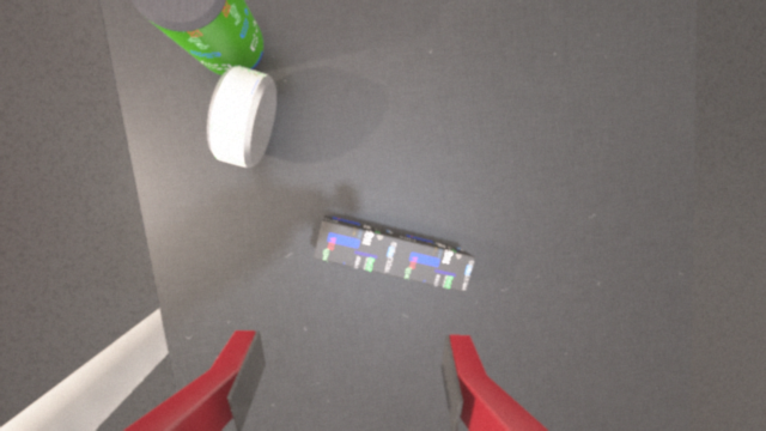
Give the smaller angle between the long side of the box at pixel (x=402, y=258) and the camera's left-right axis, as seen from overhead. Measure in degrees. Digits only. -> 15
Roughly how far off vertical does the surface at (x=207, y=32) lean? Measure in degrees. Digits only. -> 0
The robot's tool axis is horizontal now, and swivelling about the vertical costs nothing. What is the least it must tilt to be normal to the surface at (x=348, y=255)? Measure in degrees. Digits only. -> 90
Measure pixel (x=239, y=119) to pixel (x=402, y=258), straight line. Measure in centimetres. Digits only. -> 19.5
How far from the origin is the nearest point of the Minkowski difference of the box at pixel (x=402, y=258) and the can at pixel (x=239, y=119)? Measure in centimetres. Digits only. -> 8.2
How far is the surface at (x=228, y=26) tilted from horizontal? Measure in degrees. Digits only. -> 90
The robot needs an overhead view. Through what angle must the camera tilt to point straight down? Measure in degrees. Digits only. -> 10
